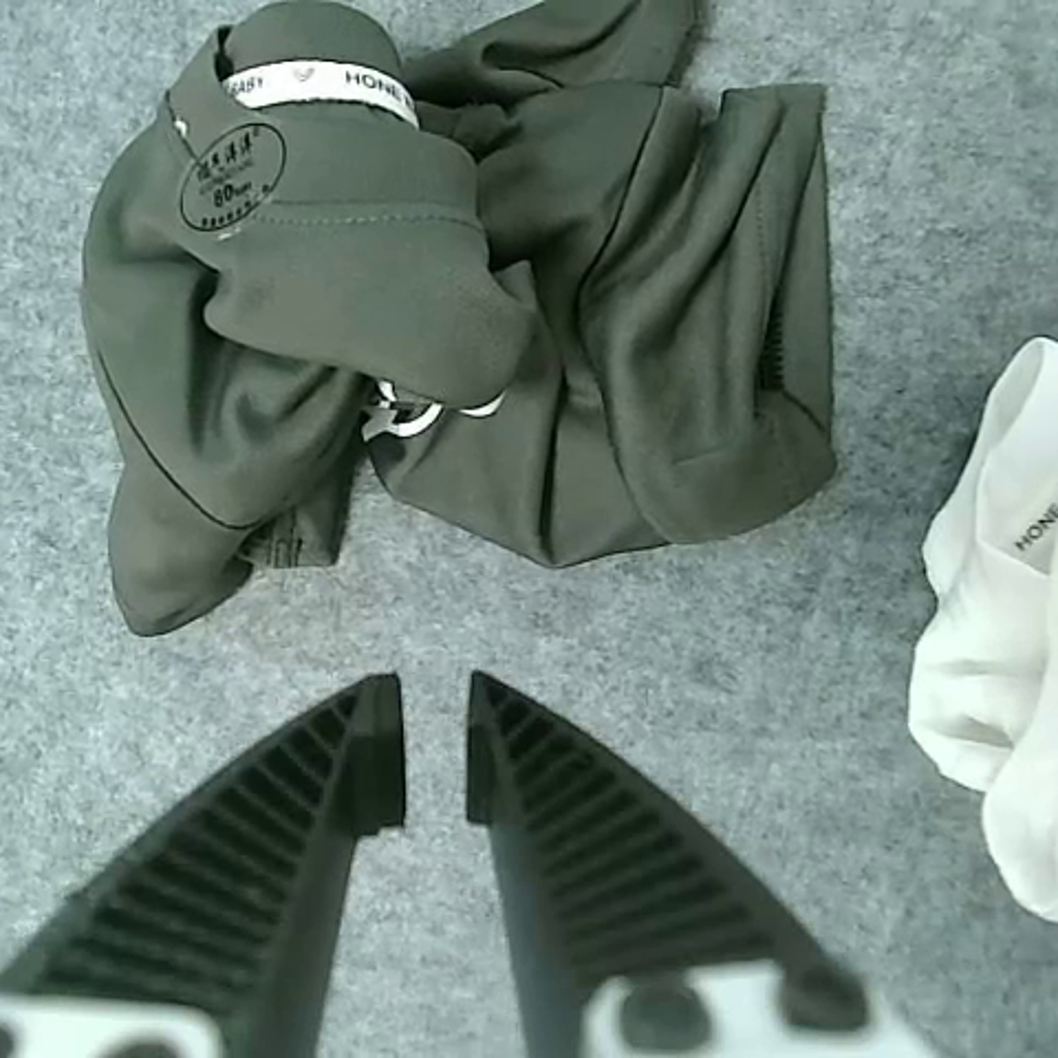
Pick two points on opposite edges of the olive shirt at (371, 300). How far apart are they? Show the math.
Actual size ≈ 15.8 cm
Edge pixels: (88, 332), (827, 251)
Size in pixels = √((827 - 88)² + (332 - 251)²) = 743 px
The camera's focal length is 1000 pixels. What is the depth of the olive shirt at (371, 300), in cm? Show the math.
Distance from the camera = focal length · actual size / size in pixels = 1000 · 15.8 / 743 = 21.3 cm
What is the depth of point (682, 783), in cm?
23.3
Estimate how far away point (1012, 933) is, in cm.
23.0
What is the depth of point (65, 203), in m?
0.240
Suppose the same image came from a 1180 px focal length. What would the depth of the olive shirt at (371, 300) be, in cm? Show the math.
Distance from the camera = focal length · actual size / size in pixels = 1180 · 15.8 / 743 = 25.1 cm
